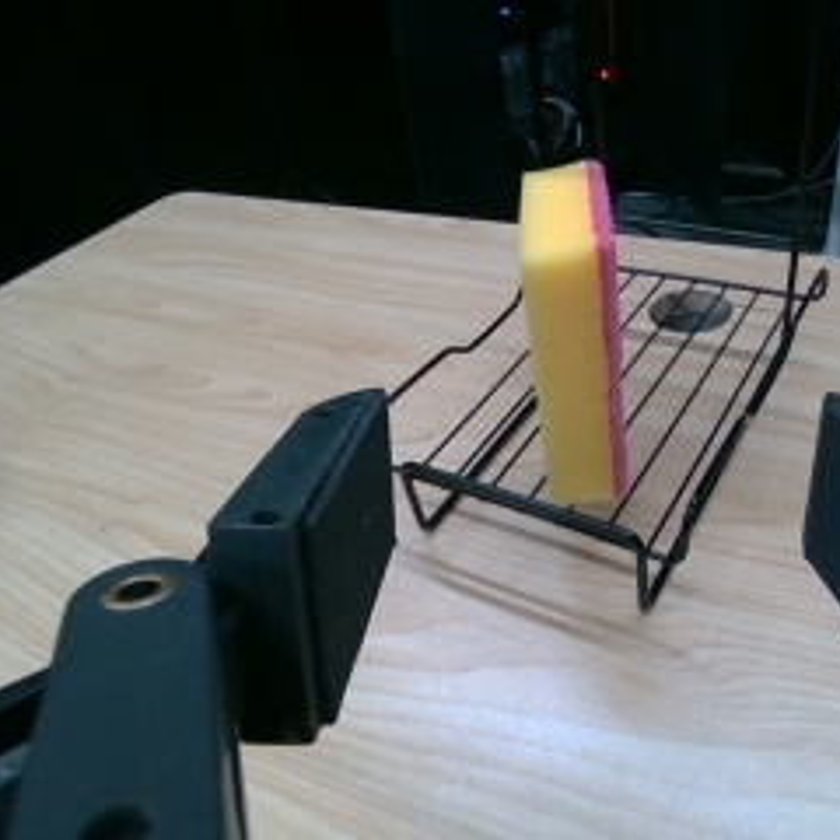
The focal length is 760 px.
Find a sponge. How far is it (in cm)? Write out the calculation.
Pixel: (568, 243)
Edge pixels: (529, 336), (617, 330)
Apparent span = sqrt((617 - 529)^2 + (336 - 330)^2) = 88 px
Physical span: about 2.8 cm
Depth = focal length * physical span / apparent span = 760 * 2.8 / 88 = 24.2 cm
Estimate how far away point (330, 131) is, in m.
1.588
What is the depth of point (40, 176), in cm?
112.2
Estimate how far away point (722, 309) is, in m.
0.453
